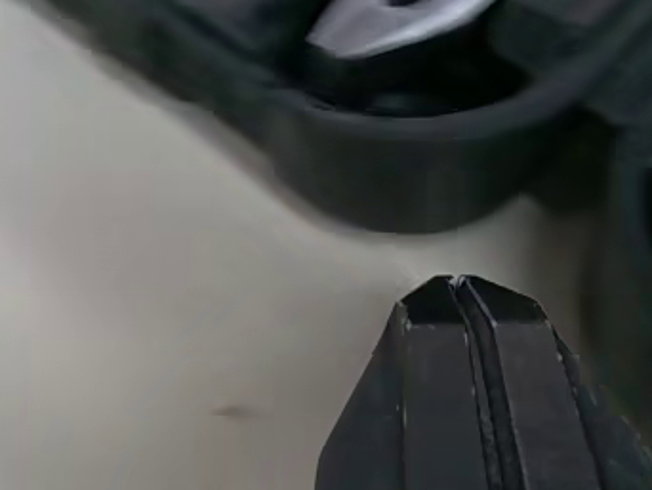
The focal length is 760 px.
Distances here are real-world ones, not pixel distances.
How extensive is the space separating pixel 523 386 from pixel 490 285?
0.022 m

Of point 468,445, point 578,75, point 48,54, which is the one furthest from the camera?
point 48,54

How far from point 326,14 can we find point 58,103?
0.047m

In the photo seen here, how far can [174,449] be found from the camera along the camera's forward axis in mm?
96

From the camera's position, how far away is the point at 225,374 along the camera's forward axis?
10.3 centimetres

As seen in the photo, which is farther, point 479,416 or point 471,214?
point 471,214

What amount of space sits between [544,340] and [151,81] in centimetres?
8.0

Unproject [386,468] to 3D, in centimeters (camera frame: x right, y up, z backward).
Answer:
(0.5, -1.9, -6.2)

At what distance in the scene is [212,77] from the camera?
4.29 inches

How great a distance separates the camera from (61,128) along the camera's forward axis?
0.124 meters

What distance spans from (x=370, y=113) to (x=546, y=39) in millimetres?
28

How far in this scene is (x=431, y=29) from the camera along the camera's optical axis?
0.110 m

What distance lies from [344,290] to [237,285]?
0.051ft

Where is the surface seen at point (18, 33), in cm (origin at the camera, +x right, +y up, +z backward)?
(-5.2, 3.6, -13.3)

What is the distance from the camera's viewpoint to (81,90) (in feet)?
0.423

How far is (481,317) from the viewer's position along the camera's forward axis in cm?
8.2

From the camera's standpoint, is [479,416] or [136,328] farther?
[136,328]

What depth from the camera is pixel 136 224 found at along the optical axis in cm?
11.6

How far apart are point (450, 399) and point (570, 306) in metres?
0.053

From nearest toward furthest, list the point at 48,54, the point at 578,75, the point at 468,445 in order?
the point at 468,445
the point at 578,75
the point at 48,54

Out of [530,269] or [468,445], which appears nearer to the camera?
[468,445]

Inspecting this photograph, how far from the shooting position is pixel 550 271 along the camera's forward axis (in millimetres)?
116

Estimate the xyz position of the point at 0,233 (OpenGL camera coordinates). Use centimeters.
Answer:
(-4.7, 0.2, -11.3)
